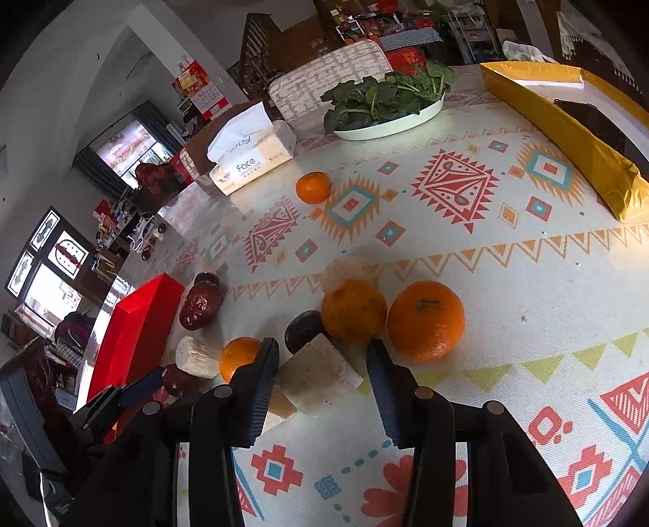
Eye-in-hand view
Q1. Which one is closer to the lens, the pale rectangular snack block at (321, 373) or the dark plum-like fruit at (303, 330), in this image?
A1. The pale rectangular snack block sits closer.

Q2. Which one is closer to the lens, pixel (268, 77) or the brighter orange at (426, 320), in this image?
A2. The brighter orange at (426, 320) sits closer.

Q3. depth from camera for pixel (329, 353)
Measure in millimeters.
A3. It's 104 millimeters away.

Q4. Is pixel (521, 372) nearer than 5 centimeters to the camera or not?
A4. no

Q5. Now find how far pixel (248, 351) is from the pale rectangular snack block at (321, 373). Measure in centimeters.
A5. It comes to 5.9 centimeters.

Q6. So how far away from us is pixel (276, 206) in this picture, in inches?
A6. Around 11.2 inches.

